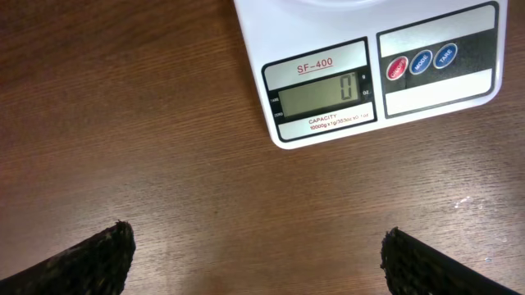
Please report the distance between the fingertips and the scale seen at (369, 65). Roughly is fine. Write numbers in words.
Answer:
five inches
